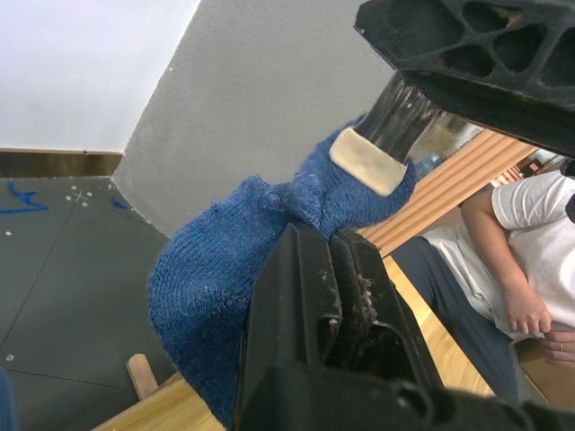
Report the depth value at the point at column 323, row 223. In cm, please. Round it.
The estimated depth of the point at column 323, row 223 from the camera is 10 cm.
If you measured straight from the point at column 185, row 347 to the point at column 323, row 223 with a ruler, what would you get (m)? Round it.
Measured in 3D, the distance from the point at column 185, row 347 to the point at column 323, row 223 is 0.05 m.
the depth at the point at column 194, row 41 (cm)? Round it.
The depth of the point at column 194, row 41 is 85 cm.
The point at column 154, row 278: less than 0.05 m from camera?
no
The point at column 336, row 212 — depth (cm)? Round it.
From where the picture was taken, the point at column 336, row 212 is about 10 cm away.
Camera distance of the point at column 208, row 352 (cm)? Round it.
From the lens, the point at column 208, row 352 is about 10 cm away.
